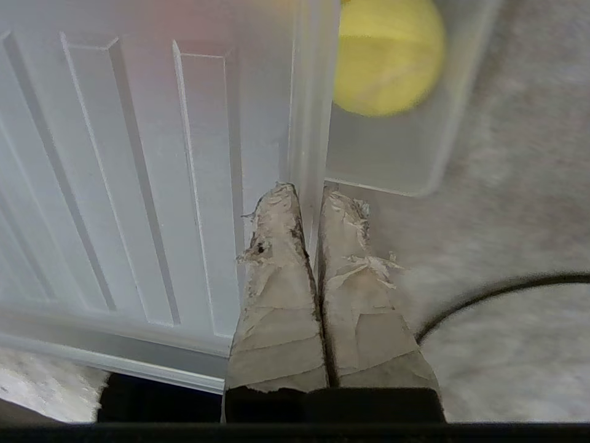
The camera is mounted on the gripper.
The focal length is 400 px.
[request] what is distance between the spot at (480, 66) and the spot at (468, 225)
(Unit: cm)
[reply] Around 11.0 cm
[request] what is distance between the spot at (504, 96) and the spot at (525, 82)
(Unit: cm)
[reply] Around 1.2 cm
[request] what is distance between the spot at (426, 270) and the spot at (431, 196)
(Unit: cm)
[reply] Around 6.8 cm
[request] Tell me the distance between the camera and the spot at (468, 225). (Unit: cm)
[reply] Around 28.7 cm
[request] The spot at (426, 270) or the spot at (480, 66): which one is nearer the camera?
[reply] The spot at (480, 66)
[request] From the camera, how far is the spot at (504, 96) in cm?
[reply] Around 23.4 cm
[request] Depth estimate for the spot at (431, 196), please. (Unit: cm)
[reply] Around 28.2 cm
